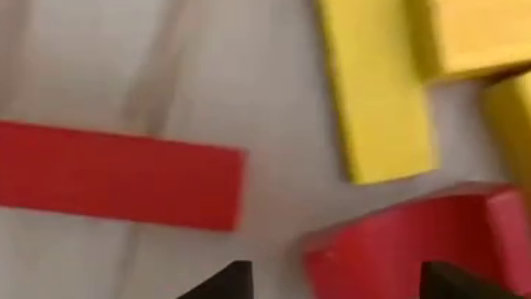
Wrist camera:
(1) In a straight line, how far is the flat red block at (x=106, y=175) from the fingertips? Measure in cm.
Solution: 7.2
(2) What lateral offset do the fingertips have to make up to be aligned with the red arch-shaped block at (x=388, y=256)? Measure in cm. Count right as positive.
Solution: 1.7
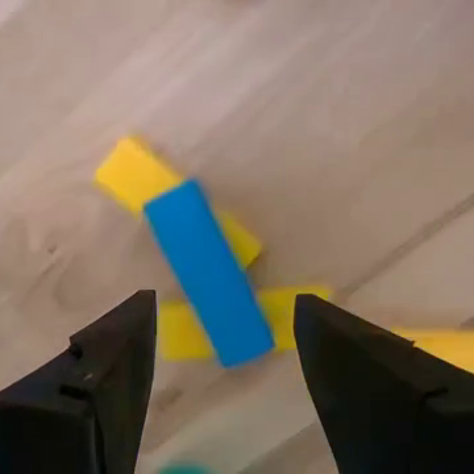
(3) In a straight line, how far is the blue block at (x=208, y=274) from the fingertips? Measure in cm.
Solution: 7.2
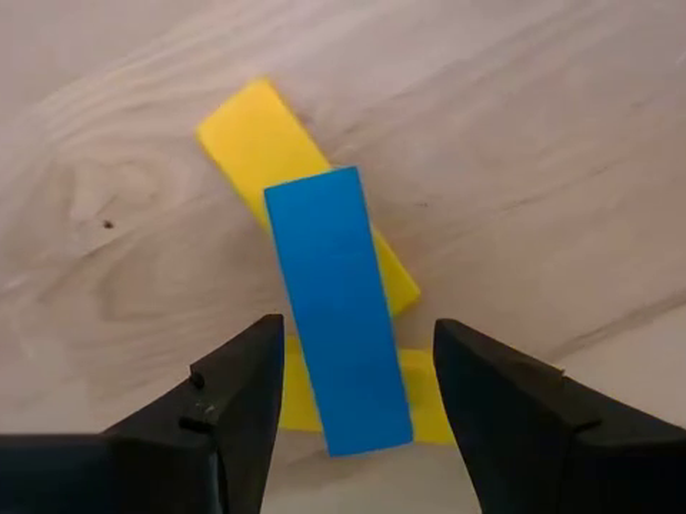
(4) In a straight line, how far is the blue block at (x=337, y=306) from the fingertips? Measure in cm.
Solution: 1.2
